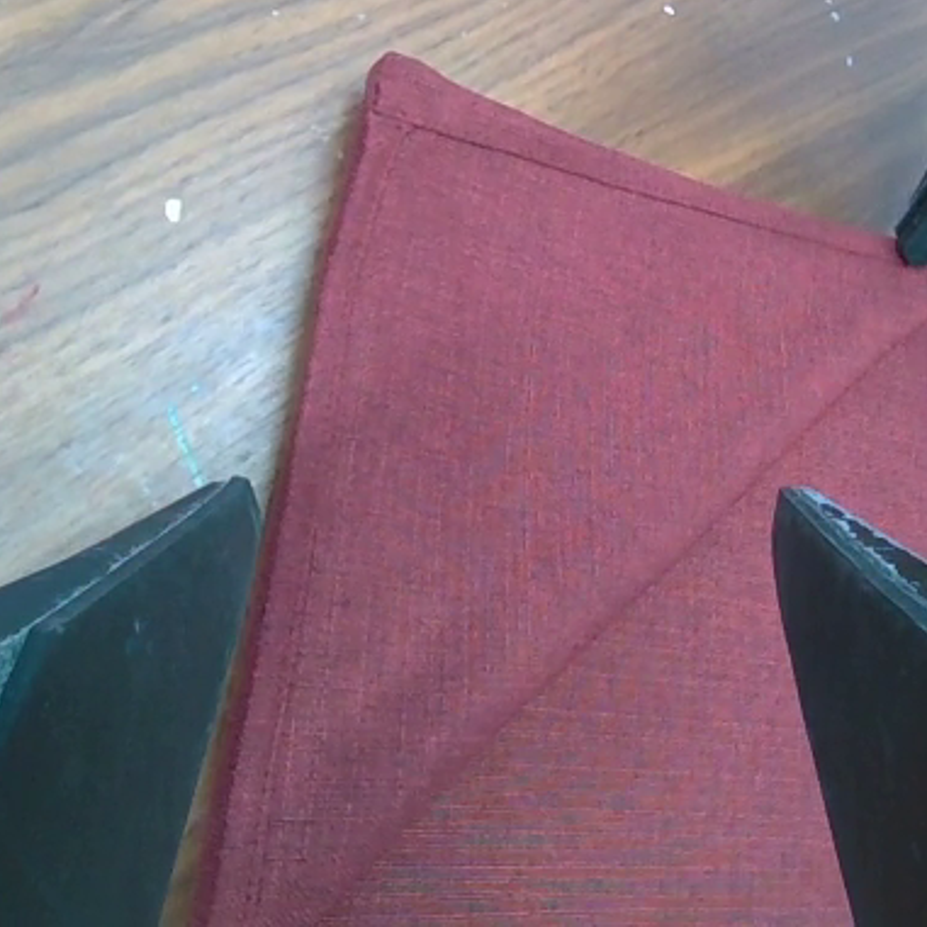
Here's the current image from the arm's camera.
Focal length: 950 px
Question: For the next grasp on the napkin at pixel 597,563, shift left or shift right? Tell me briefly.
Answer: Going by the photo, right.

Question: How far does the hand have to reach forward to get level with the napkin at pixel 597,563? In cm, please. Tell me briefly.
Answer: Roughly 5.7 centimeters.

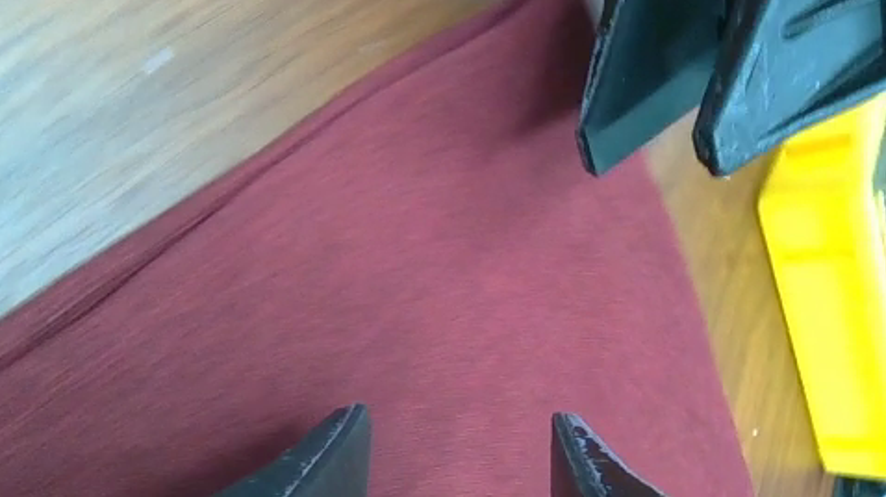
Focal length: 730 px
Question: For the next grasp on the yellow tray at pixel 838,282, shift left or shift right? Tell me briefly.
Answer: Going by the photo, right.

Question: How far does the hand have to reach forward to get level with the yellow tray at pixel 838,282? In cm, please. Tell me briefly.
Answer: Roughly 20.1 centimeters.

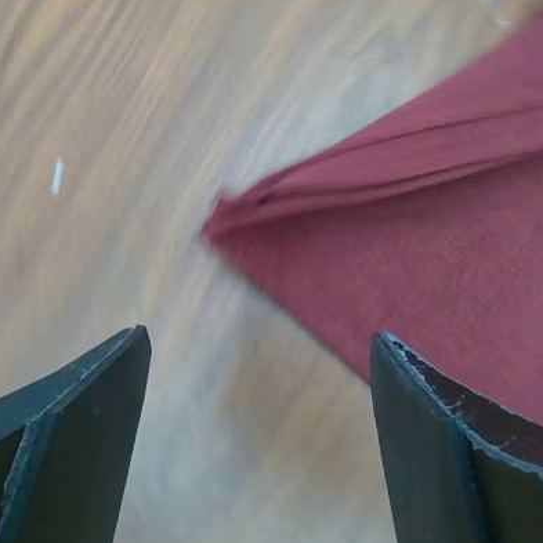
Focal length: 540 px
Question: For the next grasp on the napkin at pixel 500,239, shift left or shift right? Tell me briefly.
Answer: Going by the photo, right.

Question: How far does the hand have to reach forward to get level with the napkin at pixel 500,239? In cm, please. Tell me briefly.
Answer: Roughly 9.7 centimeters.

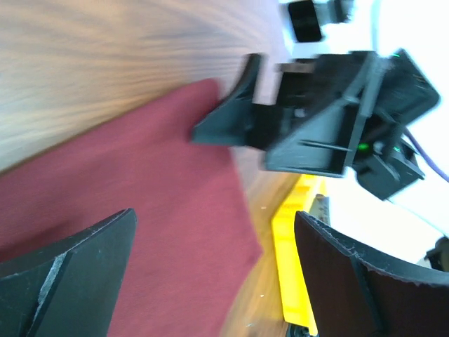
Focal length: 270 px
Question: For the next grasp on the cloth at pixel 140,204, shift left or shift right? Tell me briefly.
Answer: Going by the photo, left.

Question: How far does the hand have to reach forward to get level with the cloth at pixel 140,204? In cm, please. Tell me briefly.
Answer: Roughly 3.8 centimeters.

